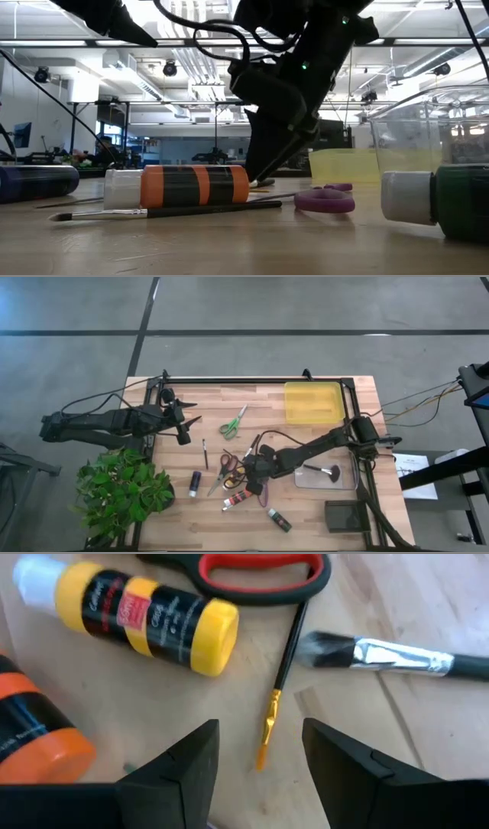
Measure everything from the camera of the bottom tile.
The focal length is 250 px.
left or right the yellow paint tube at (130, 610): left
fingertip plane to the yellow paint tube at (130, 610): 0.5 inches
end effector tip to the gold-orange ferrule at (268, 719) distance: 0.6 inches
